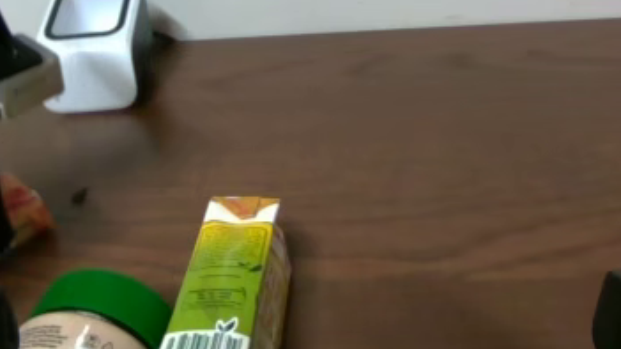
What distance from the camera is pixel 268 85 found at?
1.700 ft

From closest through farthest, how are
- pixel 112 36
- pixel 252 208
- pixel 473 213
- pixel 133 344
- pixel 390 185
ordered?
pixel 133 344, pixel 252 208, pixel 473 213, pixel 390 185, pixel 112 36

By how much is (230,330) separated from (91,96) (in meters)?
0.327

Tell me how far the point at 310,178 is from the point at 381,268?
0.096 meters

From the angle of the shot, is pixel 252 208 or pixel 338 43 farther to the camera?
pixel 338 43

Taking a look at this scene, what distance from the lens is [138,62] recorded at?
49.7cm

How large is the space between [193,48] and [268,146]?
8.41 inches

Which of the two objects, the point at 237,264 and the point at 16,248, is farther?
the point at 16,248

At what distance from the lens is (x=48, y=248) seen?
361mm

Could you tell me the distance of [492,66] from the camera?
1.691ft

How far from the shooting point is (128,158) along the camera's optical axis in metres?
0.439

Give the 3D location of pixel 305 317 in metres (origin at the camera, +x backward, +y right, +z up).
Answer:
(-0.307, -0.003, -0.074)

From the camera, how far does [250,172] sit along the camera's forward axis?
413 mm

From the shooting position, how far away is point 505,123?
441 millimetres

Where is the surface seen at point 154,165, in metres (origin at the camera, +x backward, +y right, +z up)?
(-0.428, -0.116, 0.007)

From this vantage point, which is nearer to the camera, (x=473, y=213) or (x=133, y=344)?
(x=133, y=344)

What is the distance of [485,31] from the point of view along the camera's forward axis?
0.582 m

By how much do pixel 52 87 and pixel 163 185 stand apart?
119 mm

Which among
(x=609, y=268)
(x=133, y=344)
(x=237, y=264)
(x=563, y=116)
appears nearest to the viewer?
(x=133, y=344)

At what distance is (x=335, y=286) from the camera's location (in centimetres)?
32.3

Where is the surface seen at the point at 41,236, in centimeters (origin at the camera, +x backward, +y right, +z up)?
(-37.3, -17.5, -4.0)

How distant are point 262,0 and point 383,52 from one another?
139 mm

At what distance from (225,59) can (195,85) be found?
2.29 inches
